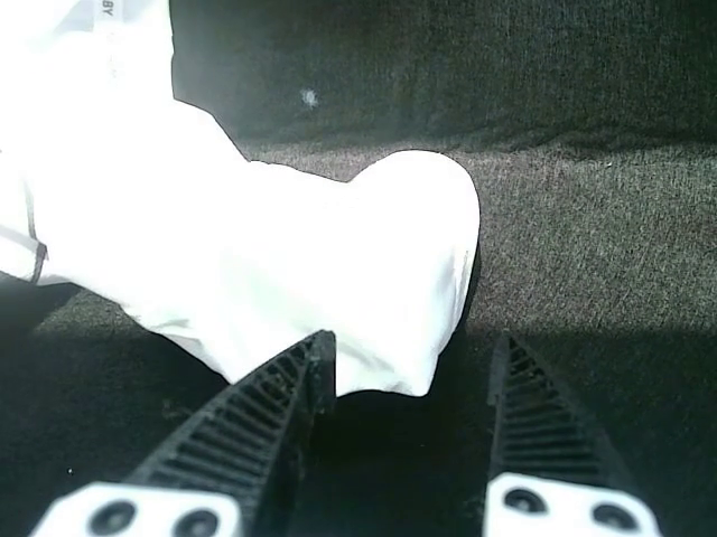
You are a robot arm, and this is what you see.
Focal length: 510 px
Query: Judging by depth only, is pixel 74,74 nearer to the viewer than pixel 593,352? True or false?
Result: True
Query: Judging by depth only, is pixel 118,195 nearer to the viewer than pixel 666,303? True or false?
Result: True
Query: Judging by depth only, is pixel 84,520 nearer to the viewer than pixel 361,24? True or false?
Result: True
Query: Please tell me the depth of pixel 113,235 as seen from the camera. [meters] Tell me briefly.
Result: The estimated depth of pixel 113,235 from the camera is 0.171 m.
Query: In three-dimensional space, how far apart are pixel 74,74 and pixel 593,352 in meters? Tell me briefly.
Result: The distance separating pixel 74,74 and pixel 593,352 is roughly 0.227 m.
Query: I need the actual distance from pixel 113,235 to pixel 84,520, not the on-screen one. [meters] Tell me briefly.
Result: Pixel 113,235 and pixel 84,520 sit about 0.117 m from each other.
